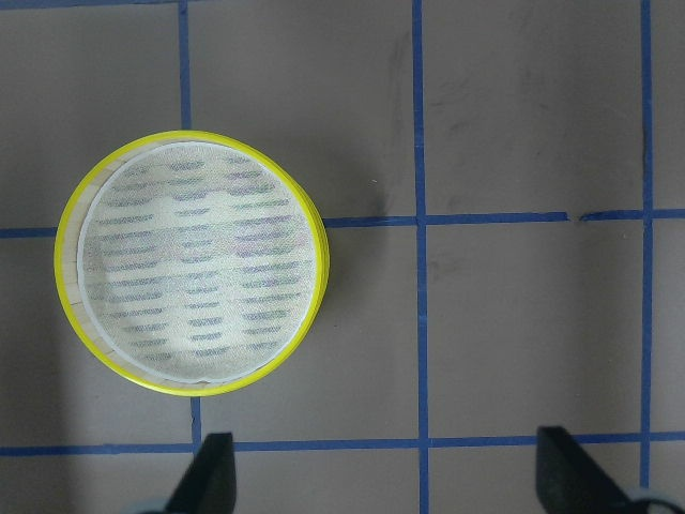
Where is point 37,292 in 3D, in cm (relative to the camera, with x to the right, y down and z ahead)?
(-33.1, 4.2, 52.5)

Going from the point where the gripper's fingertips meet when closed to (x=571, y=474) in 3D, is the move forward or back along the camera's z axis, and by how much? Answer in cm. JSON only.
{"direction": "back", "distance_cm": 3.7}

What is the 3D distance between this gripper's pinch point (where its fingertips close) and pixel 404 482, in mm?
419

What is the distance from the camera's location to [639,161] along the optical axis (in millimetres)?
512

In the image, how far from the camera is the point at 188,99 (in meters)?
0.51

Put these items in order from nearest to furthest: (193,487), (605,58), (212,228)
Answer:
(193,487) < (212,228) < (605,58)

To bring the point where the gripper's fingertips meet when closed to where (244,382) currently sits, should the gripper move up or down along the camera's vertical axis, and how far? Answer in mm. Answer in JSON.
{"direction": "down", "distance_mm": 49}

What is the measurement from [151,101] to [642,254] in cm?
53.7

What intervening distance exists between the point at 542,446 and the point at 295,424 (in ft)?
1.39

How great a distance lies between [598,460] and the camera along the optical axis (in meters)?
0.53

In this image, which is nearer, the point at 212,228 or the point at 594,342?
the point at 212,228

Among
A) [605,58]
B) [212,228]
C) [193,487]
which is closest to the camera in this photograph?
[193,487]

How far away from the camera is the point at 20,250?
0.52m

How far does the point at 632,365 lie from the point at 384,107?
0.38 metres

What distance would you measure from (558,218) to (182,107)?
1.338 ft

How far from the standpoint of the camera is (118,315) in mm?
430

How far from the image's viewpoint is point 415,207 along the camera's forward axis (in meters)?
0.52

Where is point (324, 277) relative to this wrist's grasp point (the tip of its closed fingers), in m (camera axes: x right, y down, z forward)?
(-0.033, -0.038, 0.289)

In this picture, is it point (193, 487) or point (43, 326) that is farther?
point (43, 326)

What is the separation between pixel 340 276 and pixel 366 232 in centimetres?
5.3

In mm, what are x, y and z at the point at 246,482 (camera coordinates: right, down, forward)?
(-110, 247, 534)

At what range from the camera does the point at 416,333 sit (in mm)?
523

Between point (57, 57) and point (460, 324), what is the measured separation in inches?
19.93

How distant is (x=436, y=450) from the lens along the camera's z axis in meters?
0.53

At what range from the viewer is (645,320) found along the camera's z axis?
0.52 m

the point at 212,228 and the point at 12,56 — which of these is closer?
the point at 212,228

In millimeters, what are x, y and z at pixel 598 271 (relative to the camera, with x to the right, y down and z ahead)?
(262, 18, 518)
